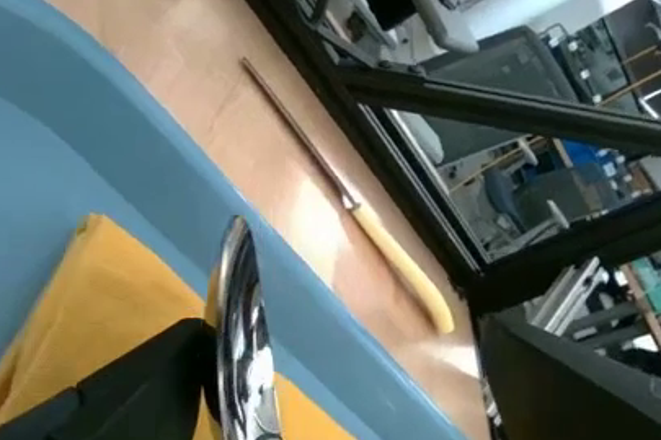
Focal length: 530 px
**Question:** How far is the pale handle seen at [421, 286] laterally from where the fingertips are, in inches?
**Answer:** right: 2.9 in

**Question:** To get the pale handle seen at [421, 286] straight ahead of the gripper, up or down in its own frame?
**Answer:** down

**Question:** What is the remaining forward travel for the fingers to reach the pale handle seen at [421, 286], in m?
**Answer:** 0.215 m

